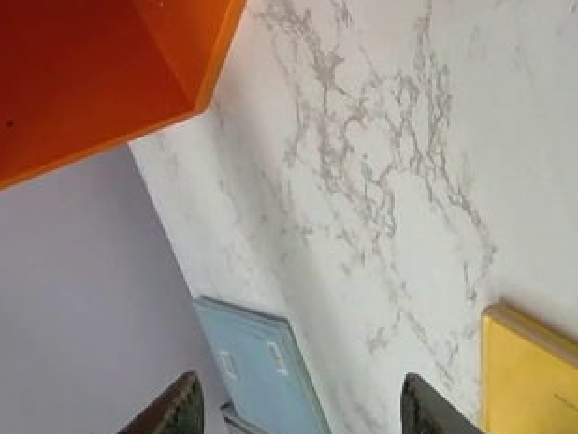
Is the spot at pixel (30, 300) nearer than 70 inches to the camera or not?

yes

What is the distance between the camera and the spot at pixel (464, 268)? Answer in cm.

38.3 centimetres

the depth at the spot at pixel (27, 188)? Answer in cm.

82.9 centimetres

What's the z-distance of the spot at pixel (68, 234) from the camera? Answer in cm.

84.8 centimetres

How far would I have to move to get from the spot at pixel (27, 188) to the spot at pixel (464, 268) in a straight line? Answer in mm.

591 millimetres

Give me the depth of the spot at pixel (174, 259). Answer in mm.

903 millimetres

